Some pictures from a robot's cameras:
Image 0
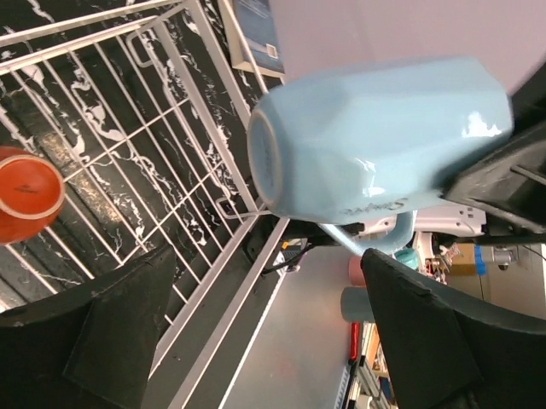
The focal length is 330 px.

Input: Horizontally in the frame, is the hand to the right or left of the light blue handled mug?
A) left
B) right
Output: A)
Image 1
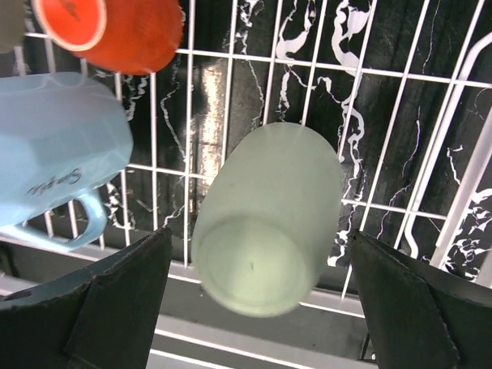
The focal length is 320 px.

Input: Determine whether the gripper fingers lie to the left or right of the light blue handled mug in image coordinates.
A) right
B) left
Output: A)
